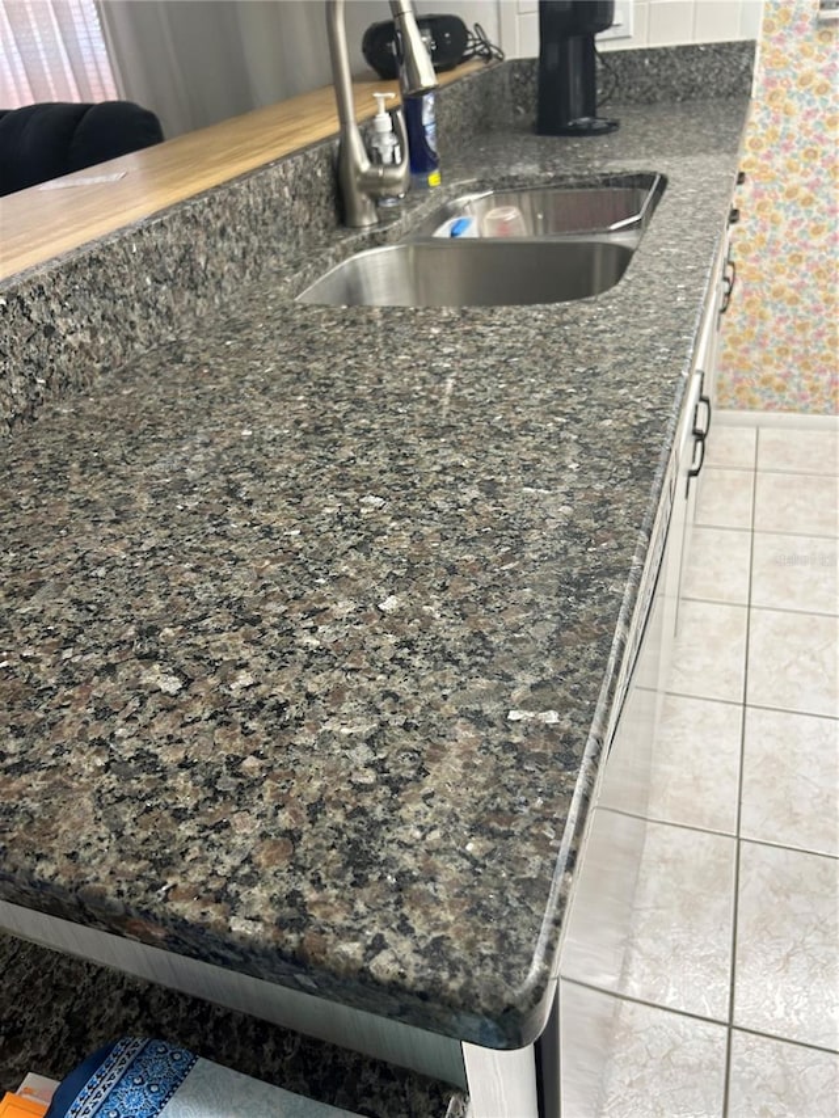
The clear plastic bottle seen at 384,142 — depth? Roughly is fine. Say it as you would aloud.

One hundred ninety centimetres

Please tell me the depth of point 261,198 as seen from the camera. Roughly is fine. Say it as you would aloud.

One hundred seventy centimetres

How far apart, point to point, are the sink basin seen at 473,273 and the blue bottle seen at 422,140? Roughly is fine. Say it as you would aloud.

Twenty-nine centimetres

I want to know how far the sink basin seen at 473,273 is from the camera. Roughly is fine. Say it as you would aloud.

One hundred ninety-three centimetres

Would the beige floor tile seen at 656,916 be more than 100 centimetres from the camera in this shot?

Yes

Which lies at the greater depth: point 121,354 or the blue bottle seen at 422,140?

The blue bottle seen at 422,140

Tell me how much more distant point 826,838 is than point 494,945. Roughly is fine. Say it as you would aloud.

One hundred four centimetres

